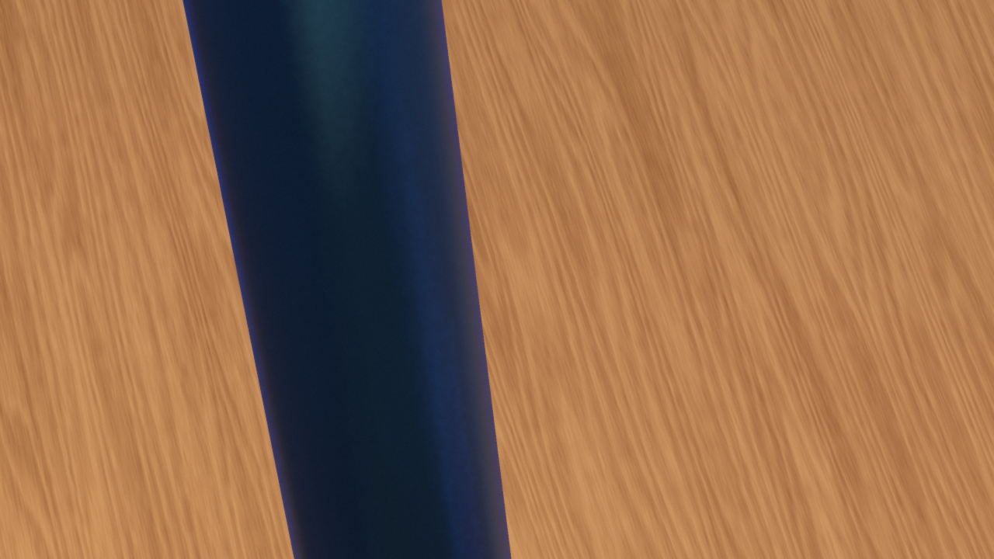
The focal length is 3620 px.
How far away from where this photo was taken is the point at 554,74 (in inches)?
52.23

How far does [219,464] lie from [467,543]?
0.473 m

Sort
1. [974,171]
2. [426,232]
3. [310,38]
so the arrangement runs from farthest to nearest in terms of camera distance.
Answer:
[974,171] → [426,232] → [310,38]

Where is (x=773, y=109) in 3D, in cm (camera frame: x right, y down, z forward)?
(9.9, -6.1, 130.4)

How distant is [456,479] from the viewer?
30.10 inches

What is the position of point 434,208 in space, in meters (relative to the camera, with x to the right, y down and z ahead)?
(-0.012, -0.014, 0.705)

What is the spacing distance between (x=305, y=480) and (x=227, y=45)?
130mm

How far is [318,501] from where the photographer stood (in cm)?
76.6

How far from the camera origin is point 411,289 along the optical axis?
2.344 feet

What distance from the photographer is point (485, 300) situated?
50.09 inches

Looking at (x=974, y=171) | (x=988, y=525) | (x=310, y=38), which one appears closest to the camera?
(x=310, y=38)

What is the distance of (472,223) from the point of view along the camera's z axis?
1.292 metres

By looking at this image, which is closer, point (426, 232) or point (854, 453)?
point (426, 232)

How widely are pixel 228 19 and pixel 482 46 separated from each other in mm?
681

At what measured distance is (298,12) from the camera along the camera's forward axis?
65.2cm

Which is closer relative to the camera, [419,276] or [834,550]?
[419,276]

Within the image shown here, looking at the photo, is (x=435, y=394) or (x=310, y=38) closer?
(x=310, y=38)

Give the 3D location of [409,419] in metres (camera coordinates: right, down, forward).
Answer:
(-0.018, 0.029, 0.742)

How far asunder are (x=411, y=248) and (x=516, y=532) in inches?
20.36

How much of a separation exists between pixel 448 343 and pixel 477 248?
55.2 cm

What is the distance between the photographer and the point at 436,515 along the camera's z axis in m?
0.768

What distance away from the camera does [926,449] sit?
1.214 m

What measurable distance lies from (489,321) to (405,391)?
1.744ft
